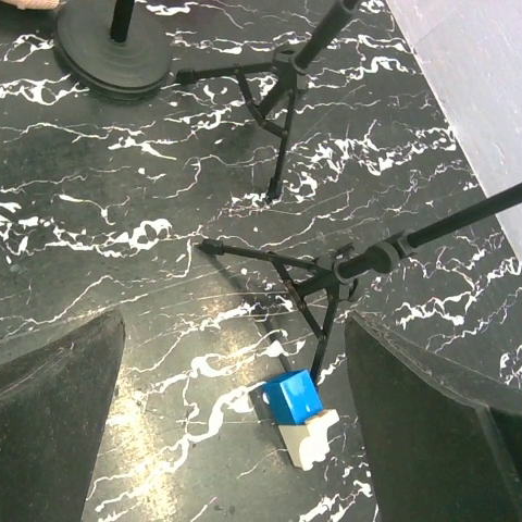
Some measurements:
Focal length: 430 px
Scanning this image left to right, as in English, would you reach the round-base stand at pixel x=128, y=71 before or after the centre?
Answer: before
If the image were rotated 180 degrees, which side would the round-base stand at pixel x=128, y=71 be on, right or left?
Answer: right
